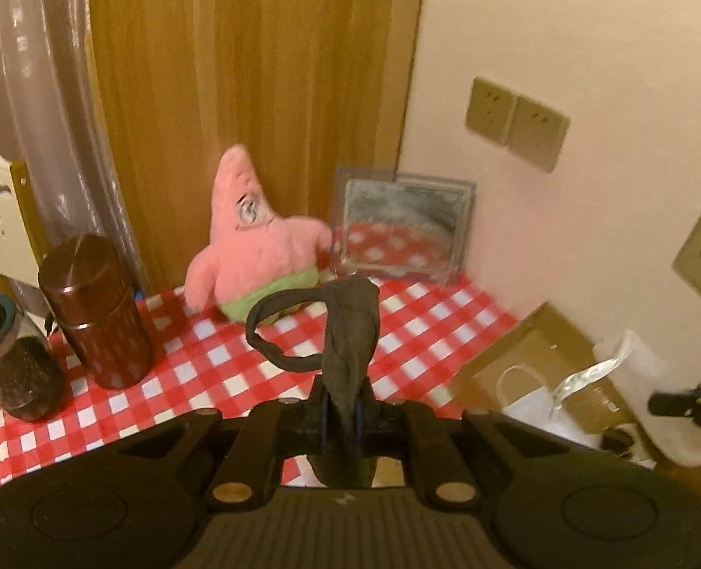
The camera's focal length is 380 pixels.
**nearer the camera? the spot at pixel (453,153) or the spot at pixel (66,416)**
the spot at pixel (66,416)

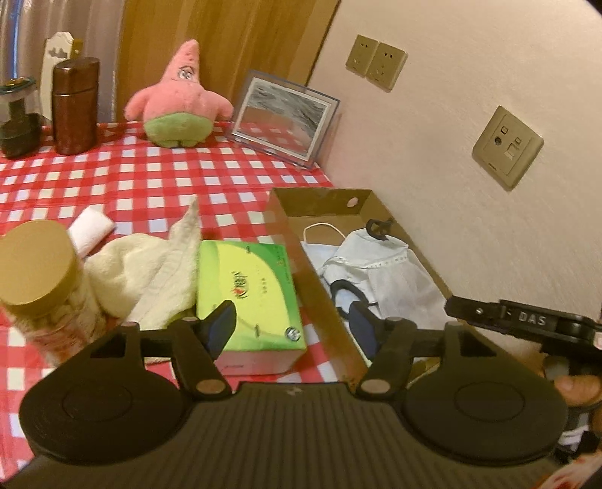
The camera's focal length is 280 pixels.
**nearer the camera? the spot at pixel (135,243) or the spot at pixel (320,262)**
the spot at pixel (135,243)

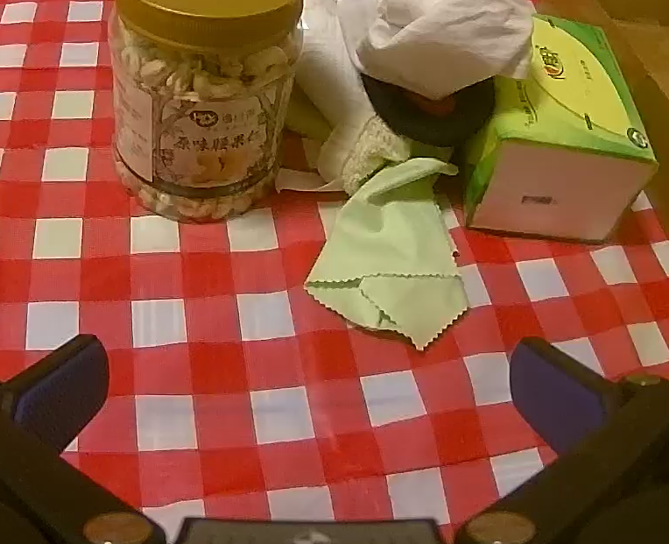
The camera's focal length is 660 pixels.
**nearer the camera? the spot at pixel (462,60) or the spot at pixel (644,75)**
the spot at pixel (462,60)

